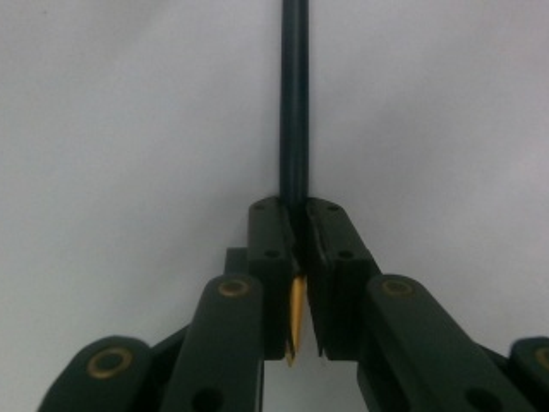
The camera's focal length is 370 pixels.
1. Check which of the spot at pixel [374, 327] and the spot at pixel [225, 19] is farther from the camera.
I'd go with the spot at pixel [225, 19].
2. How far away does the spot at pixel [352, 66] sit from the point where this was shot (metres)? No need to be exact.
Depth: 0.11 m.
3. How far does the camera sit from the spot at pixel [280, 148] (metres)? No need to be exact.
I'd estimate 0.11 m.
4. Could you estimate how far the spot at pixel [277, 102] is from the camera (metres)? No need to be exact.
Somewhere near 0.11 m.
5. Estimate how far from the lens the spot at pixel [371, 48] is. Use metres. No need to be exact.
Looks like 0.11 m.
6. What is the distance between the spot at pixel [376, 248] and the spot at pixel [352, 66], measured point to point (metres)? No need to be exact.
They're about 0.05 m apart.
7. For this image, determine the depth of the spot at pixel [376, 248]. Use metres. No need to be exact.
It's about 0.12 m away.
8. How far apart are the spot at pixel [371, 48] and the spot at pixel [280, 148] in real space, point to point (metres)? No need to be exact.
My estimate is 0.04 m.
